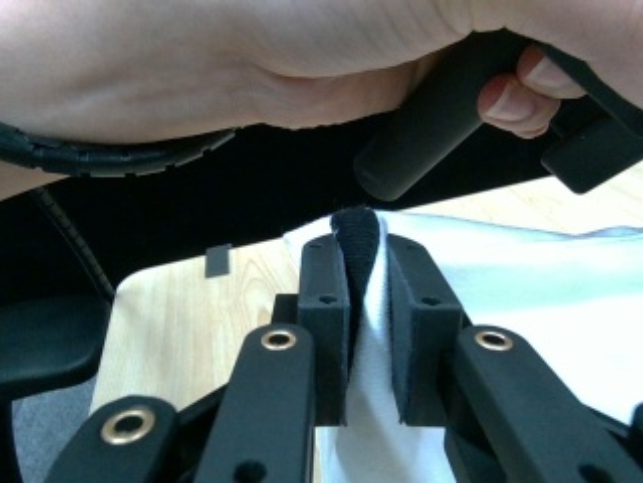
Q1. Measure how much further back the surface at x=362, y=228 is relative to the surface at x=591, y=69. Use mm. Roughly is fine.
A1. 23 mm

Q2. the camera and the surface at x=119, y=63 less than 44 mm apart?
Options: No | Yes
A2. No

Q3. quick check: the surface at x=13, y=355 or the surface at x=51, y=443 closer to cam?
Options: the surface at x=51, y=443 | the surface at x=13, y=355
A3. the surface at x=13, y=355

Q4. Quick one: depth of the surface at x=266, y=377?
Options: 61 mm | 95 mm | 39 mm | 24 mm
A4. 61 mm

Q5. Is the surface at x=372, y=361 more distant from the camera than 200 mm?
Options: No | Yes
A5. No

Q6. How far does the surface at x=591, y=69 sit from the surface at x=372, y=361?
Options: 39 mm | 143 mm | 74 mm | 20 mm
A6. 74 mm

